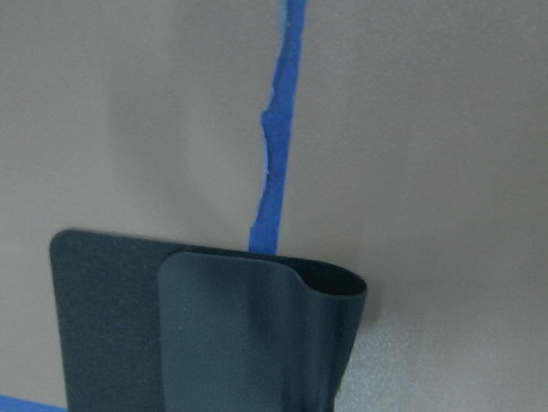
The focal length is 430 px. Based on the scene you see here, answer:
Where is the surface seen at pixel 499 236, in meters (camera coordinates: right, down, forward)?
(0.075, 0.010, 0.141)

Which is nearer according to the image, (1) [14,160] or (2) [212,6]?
(2) [212,6]

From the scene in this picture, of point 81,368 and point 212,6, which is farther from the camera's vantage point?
point 81,368

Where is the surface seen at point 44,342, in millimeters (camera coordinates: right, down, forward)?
(-98, 58, 182)

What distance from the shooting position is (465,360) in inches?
6.19

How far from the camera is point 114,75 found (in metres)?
0.142

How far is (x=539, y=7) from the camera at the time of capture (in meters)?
0.119

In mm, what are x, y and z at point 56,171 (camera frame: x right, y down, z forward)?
(-79, -12, 156)

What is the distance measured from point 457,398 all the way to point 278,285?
8.4 centimetres

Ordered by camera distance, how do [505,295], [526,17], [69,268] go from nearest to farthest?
1. [526,17]
2. [505,295]
3. [69,268]

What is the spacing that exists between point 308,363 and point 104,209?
0.301 feet

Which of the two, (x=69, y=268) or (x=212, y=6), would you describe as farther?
(x=69, y=268)

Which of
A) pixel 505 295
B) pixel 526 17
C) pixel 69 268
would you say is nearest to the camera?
pixel 526 17

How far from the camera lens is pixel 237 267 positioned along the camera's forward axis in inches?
6.06

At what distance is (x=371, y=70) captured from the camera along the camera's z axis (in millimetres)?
130

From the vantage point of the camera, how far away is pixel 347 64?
0.428ft

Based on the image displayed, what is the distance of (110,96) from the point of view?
0.144 metres

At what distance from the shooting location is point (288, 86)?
5.31 inches

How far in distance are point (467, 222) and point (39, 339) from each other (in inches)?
6.95

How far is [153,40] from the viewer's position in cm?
13.6

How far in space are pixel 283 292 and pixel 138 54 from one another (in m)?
0.093

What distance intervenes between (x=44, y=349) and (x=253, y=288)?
0.101 metres

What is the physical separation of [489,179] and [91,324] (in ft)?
0.522
